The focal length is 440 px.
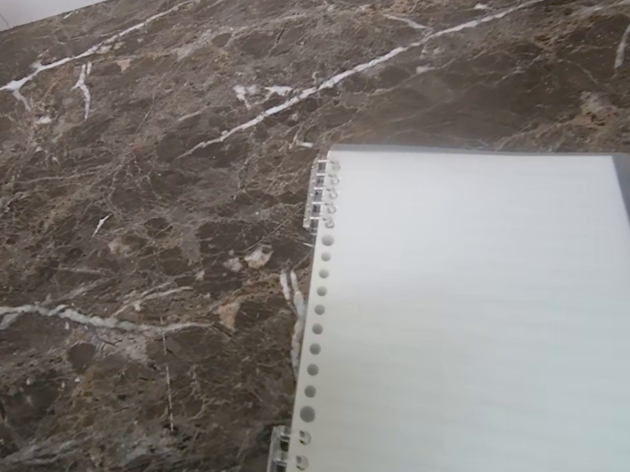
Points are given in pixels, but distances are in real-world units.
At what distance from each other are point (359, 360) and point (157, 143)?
198 millimetres

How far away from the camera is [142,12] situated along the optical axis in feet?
1.293

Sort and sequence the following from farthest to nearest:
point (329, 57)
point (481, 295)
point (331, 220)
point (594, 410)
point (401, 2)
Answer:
point (401, 2), point (329, 57), point (331, 220), point (481, 295), point (594, 410)

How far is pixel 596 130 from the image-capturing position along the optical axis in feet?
0.926

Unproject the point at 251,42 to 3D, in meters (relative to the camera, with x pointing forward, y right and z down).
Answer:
(0.354, -0.053, -0.145)

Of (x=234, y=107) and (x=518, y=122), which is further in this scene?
(x=234, y=107)

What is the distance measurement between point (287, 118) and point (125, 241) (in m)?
0.134

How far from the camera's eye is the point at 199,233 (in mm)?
259

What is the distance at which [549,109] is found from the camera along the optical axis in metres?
0.293

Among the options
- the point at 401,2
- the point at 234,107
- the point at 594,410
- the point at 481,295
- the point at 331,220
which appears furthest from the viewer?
the point at 401,2

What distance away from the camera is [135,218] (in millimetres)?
268

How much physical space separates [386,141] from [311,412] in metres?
0.163

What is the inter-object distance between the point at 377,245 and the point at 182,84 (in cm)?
20.1

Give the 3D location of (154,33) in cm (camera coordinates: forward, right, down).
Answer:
(37.4, -14.3, -16.7)

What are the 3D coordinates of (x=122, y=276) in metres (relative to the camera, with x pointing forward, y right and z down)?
(0.245, -0.115, 0.022)

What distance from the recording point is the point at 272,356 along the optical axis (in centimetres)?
21.8

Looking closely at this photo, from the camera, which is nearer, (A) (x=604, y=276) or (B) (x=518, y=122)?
(A) (x=604, y=276)

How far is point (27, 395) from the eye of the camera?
0.685 feet

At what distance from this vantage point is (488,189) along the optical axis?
257 mm

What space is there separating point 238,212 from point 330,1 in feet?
0.666

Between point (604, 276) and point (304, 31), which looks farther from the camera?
point (304, 31)

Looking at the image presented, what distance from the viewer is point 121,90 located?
1.106 feet
